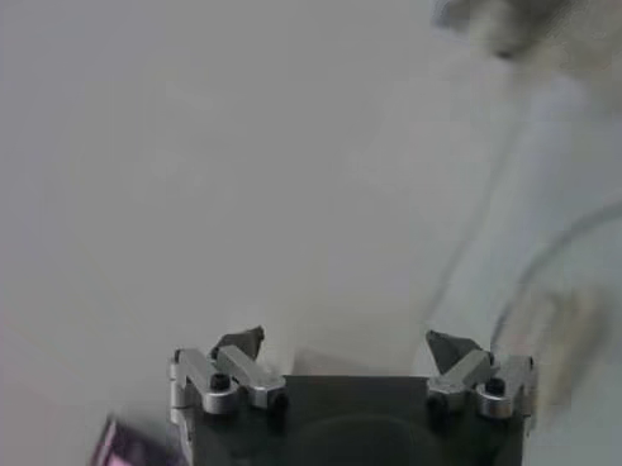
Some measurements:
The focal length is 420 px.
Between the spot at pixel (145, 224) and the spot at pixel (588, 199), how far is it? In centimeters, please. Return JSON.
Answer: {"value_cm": 64.7}
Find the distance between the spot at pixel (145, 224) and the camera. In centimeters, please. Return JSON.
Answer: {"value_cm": 72.4}
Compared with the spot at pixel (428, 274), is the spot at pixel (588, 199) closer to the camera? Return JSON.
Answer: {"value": true}
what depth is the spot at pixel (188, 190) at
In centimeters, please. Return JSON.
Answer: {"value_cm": 71.8}
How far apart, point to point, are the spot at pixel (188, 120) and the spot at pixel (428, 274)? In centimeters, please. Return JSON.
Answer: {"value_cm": 48.5}
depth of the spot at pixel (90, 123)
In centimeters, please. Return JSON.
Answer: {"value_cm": 71.0}
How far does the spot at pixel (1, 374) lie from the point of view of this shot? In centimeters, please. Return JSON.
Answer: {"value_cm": 75.3}
